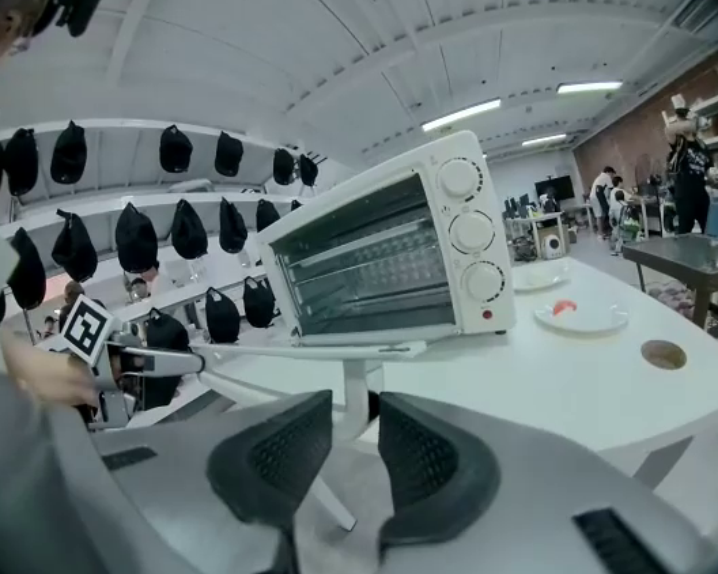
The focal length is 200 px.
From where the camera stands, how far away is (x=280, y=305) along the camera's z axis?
0.423m

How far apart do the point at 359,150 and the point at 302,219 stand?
13.710 feet

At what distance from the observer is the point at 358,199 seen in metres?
0.284

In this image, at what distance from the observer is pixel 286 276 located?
0.421 meters

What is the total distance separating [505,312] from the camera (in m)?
0.223

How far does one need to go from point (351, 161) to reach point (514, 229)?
4.064m

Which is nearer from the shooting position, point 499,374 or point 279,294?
point 499,374

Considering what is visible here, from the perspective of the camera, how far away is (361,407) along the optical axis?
9.9 centimetres

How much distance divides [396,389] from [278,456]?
0.633 ft

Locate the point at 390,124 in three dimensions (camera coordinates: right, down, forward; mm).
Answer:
(541, -2753, 2922)

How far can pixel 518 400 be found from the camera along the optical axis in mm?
149

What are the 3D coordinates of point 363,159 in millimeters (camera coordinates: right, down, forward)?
(98, -2598, 3795)

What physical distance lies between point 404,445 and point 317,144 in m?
3.398

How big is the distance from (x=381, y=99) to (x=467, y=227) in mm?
3212

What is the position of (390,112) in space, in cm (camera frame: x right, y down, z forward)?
(48.7, -266.6, 255.4)

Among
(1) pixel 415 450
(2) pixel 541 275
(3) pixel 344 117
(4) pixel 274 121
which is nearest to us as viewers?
(1) pixel 415 450

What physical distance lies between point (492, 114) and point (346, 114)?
2.788 m

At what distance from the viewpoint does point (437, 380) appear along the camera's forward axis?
0.222 m

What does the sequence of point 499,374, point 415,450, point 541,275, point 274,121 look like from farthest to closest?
1. point 274,121
2. point 541,275
3. point 499,374
4. point 415,450

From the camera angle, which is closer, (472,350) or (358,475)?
(358,475)

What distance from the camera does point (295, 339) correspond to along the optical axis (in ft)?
1.410

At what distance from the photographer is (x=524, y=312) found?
0.289m
